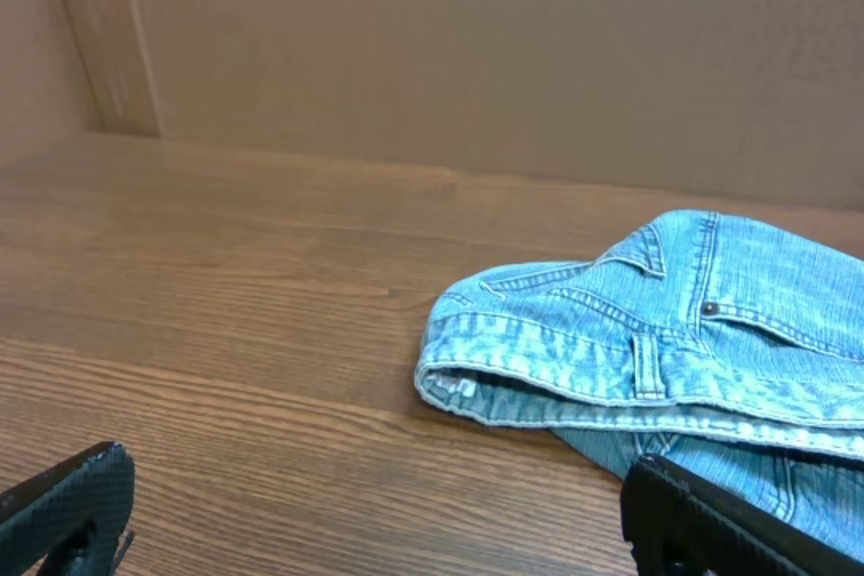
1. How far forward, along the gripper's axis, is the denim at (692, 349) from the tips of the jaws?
Close to 0.162 m.
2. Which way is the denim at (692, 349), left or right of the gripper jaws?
The denim at (692, 349)? right.
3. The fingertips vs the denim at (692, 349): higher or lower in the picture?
In the picture, the fingertips appear lower than the denim at (692, 349).
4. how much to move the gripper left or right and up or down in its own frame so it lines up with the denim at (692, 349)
Go 0.165 m to the right and 0.077 m down.
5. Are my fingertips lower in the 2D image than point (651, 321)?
Yes.
